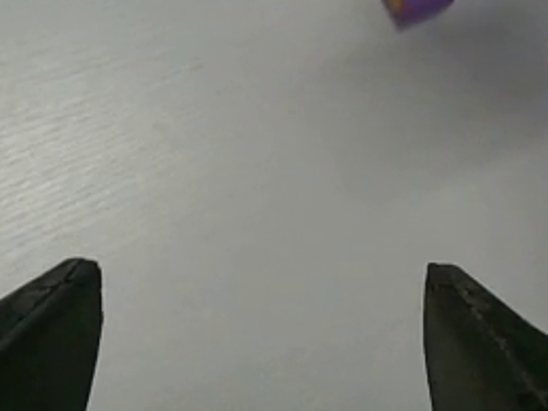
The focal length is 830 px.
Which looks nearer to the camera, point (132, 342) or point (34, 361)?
point (34, 361)

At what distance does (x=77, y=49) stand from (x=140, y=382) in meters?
0.144

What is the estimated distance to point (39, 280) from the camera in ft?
0.439

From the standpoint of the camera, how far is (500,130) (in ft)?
1.354

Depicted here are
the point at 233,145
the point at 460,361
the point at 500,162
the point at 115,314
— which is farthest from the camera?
the point at 500,162

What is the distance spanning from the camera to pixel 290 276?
0.371 meters

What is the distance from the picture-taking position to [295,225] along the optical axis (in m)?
0.375

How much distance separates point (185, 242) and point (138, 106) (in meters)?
0.063

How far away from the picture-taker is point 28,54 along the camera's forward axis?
354 mm

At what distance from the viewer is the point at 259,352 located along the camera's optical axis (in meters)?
0.362

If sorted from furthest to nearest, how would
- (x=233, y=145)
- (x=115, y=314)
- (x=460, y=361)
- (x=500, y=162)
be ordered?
(x=500, y=162) > (x=233, y=145) > (x=115, y=314) > (x=460, y=361)

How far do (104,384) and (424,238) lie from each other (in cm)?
15.9

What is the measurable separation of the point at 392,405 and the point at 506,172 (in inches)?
5.04

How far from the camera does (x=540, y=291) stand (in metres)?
0.405

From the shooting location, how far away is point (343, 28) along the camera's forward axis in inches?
15.63

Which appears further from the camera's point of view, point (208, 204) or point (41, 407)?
point (208, 204)

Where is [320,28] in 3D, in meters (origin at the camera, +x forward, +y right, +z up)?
(0.394, 0.022, 0.084)

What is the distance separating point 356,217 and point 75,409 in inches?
10.23

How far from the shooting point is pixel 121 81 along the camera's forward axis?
14.29 inches

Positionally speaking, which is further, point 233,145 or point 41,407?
point 233,145

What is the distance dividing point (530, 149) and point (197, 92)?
0.170 metres

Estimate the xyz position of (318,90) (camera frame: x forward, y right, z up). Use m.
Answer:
(0.388, 0.021, 0.054)

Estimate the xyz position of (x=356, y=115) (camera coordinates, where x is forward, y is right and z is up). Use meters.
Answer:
(0.392, 0.039, 0.043)
